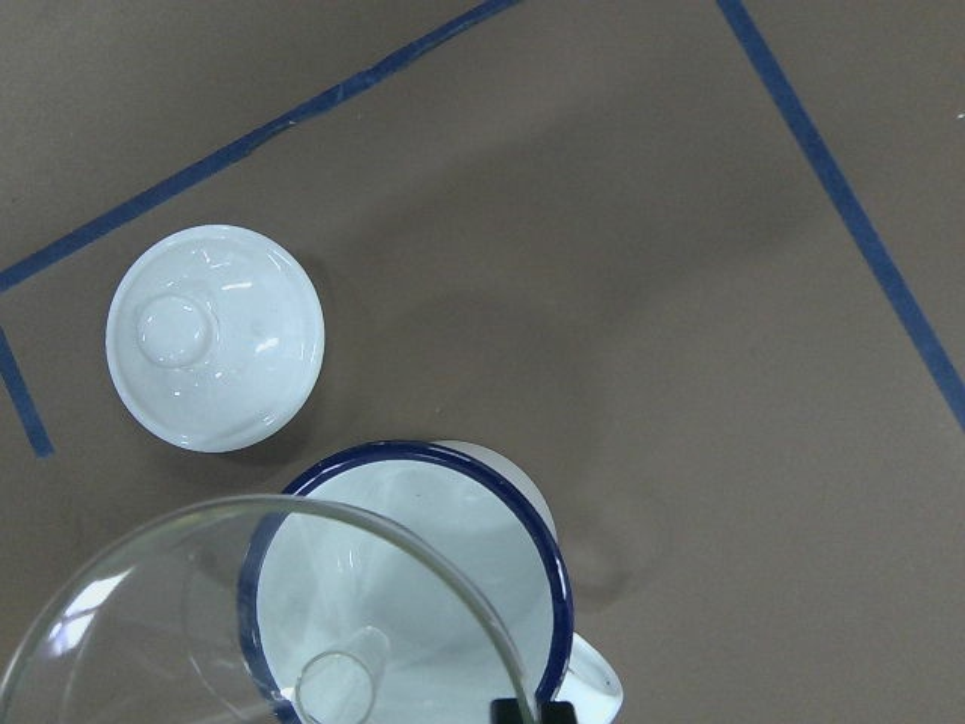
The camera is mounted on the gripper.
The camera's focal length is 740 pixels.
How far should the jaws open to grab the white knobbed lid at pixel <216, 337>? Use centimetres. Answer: 9.7
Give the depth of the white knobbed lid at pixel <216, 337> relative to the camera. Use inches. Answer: 12.2
